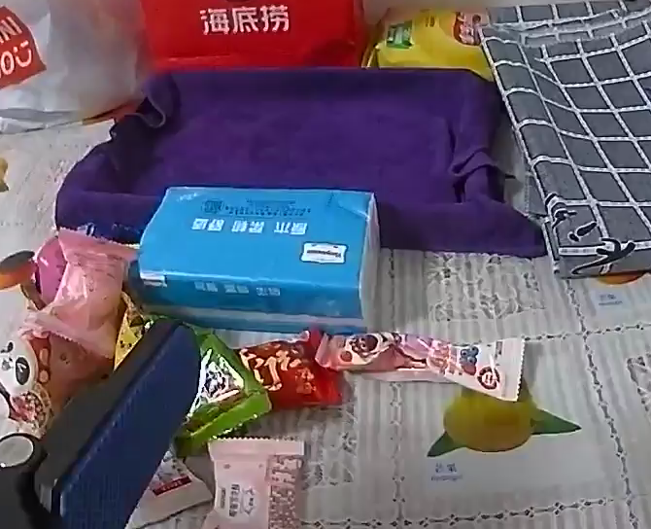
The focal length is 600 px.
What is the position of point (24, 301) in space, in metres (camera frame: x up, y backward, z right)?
(-0.039, -0.443, -0.245)

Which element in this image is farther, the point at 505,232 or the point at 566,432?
the point at 505,232

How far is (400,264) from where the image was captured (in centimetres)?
42.9

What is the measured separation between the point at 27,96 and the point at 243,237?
15.32 inches

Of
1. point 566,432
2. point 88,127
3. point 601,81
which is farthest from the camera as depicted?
point 88,127

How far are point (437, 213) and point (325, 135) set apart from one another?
0.17 meters

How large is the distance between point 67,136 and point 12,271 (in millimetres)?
201

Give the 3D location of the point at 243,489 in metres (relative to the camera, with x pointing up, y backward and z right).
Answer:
(-0.120, -0.303, -0.047)

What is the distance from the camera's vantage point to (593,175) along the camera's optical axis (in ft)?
1.36

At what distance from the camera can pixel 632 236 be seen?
0.37 meters

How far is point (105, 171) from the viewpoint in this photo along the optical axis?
1.641ft

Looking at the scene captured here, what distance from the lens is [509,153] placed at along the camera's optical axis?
1.644ft

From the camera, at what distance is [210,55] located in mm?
594

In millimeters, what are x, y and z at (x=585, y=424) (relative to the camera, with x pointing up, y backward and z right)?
(-98, -317, 145)

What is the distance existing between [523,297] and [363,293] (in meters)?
0.11

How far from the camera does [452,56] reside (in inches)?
22.20

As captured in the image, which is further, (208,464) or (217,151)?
(217,151)

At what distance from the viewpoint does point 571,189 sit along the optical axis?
39.9cm

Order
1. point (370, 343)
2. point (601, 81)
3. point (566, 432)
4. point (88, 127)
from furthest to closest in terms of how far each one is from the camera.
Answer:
point (88, 127) > point (601, 81) > point (370, 343) > point (566, 432)

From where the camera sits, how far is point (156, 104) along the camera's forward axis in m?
0.58

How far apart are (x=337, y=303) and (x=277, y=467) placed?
0.10 meters

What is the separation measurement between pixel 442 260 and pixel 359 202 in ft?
0.26
